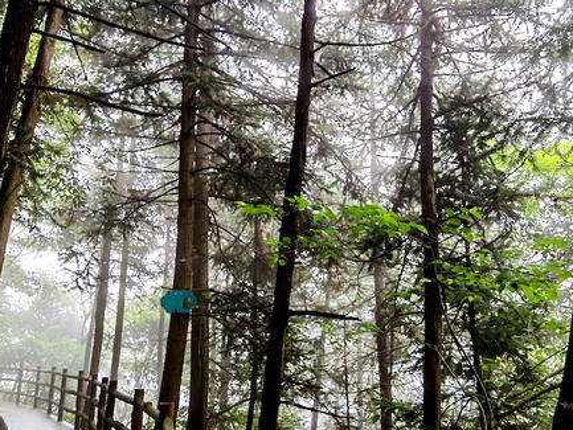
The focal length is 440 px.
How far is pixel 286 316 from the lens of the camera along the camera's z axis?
428cm

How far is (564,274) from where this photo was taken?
4278 millimetres

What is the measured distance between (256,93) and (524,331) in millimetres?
5218

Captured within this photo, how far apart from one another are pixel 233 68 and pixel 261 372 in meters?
7.44

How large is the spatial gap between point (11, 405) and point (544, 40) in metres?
21.7

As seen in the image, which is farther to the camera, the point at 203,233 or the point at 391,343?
the point at 391,343

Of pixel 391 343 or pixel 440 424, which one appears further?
pixel 391 343

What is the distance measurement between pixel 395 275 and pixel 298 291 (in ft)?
8.70

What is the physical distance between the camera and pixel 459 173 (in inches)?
293

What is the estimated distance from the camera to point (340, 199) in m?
14.7

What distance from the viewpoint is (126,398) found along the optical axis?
6.29m

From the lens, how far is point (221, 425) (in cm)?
809

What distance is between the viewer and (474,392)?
6.15 meters

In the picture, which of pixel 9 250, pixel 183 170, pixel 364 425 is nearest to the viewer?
pixel 183 170

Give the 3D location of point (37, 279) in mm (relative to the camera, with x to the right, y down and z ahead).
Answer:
(-12357, 3298, 21961)

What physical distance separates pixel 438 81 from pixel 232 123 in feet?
13.6

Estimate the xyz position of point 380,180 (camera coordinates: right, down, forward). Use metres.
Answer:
(2.25, -0.79, 10.39)

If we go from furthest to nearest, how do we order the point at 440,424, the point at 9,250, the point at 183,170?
the point at 9,250 → the point at 183,170 → the point at 440,424

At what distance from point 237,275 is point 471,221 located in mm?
4337

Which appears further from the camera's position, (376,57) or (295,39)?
(295,39)

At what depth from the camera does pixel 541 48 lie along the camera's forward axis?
5959 mm

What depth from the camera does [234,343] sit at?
6924 mm

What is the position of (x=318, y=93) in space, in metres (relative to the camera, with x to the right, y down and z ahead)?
(0.50, -1.85, 6.86)
